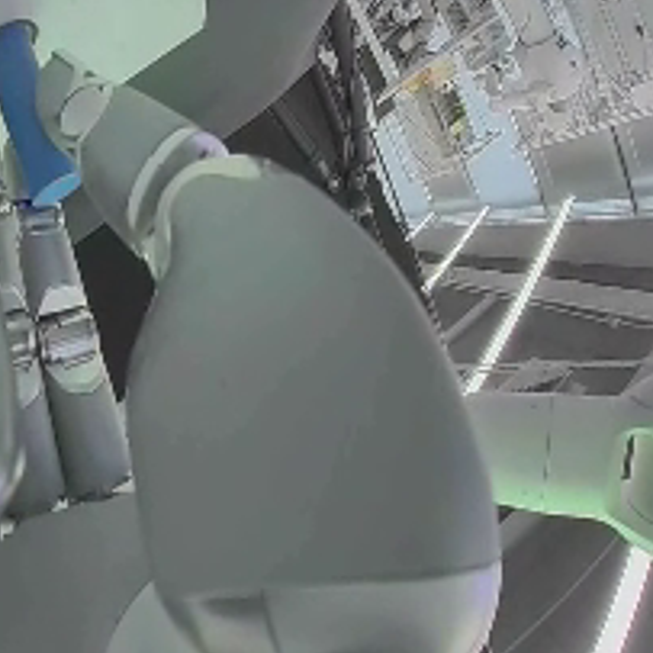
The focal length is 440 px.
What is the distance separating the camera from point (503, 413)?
46.5cm

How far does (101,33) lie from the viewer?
0.445 feet

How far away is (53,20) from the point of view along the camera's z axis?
0.105 metres

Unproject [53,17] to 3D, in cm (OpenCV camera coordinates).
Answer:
(-8.2, -8.0, 10.4)

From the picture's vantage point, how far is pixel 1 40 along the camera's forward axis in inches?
3.32

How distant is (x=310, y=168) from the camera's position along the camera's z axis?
2.275ft

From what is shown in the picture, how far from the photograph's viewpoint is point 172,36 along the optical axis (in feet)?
0.624

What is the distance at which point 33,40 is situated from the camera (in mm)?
102

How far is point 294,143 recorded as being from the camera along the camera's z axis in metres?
0.681

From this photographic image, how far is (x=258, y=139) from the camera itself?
0.652 metres
